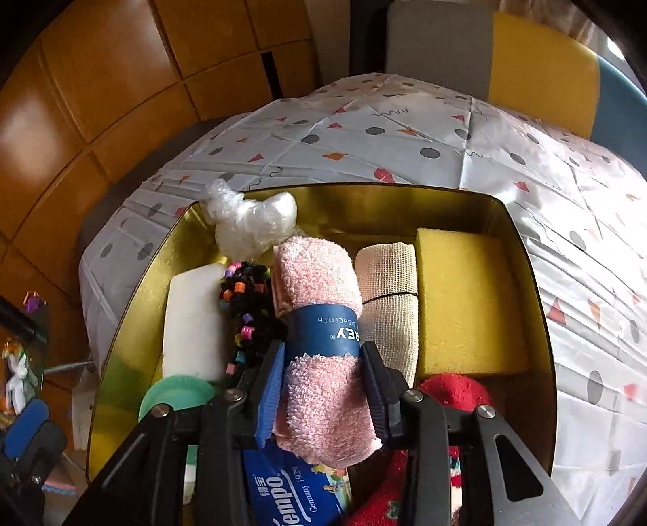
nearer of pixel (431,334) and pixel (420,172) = Pixel (431,334).
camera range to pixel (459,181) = 230 mm.
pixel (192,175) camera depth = 351 mm.
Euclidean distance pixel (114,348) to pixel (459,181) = 360 mm.
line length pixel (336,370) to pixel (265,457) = 63 mm.
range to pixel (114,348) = 130 mm.
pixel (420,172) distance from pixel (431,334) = 206 mm.
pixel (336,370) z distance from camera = 99 mm.
